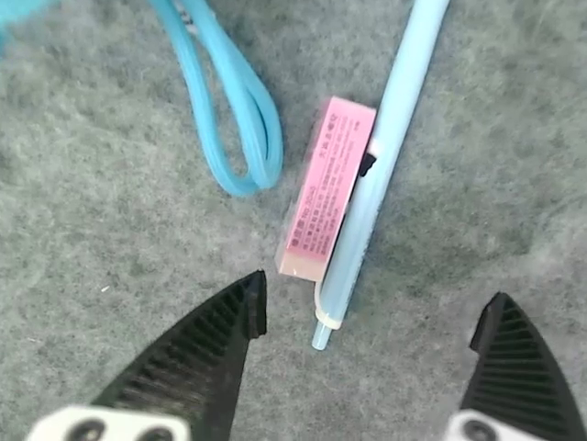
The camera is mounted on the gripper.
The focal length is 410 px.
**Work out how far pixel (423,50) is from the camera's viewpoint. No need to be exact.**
Somewhere near 14 cm.

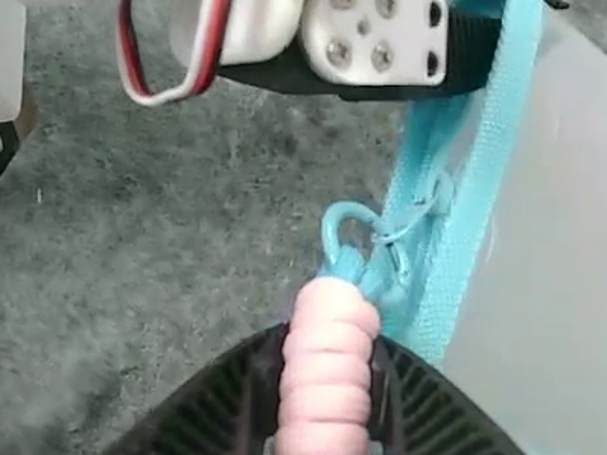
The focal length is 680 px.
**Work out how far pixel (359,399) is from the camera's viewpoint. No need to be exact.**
Somewhere near 12 cm.

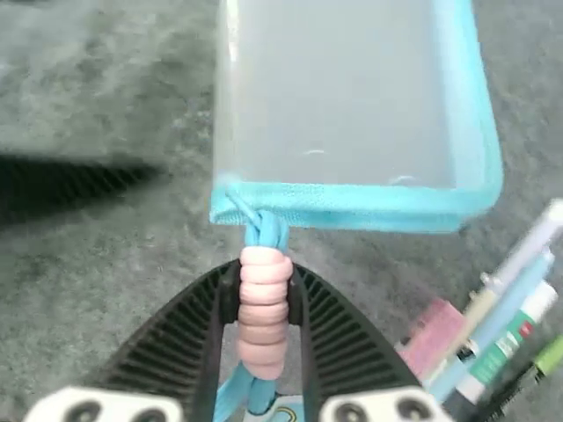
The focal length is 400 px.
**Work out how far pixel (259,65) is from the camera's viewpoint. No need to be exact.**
Somewhere near 22 cm.

